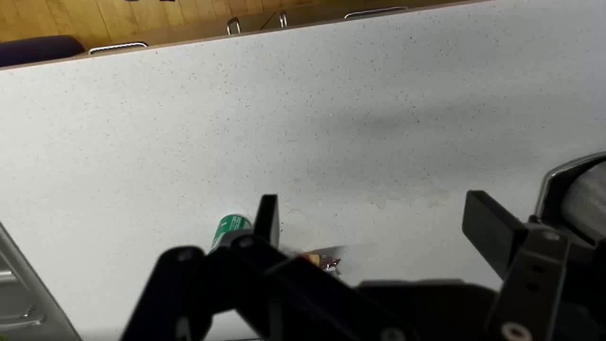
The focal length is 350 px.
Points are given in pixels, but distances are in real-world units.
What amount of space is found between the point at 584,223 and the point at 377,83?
0.40 meters

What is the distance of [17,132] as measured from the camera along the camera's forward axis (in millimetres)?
531

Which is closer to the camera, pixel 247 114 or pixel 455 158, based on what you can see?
pixel 247 114

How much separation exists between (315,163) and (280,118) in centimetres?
9.3

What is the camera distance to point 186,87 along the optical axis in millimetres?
495

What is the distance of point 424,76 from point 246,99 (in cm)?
25.6

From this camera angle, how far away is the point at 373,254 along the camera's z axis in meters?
0.65

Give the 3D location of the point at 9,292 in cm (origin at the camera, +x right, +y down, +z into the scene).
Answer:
(-69.1, 29.4, 80.5)

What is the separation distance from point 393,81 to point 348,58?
0.07 m

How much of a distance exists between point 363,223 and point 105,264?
0.50 m

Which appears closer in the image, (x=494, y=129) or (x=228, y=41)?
(x=228, y=41)

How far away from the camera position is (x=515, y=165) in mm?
557

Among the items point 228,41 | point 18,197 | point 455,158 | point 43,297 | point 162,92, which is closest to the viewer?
point 228,41

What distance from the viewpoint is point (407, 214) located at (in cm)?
60.4

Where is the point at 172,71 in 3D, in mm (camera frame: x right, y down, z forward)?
(-187, -133, 485)

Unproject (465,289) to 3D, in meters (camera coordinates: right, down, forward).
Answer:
(0.042, 0.032, 0.092)

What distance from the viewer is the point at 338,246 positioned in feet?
2.10

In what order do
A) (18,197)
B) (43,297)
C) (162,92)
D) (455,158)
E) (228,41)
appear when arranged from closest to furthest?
(228,41) → (162,92) → (455,158) → (18,197) → (43,297)

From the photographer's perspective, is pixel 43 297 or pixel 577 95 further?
pixel 43 297

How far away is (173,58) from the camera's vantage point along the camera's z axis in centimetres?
47.6

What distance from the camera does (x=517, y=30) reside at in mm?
459

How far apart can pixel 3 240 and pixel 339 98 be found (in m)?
0.66

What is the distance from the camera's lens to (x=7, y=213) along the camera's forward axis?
605mm
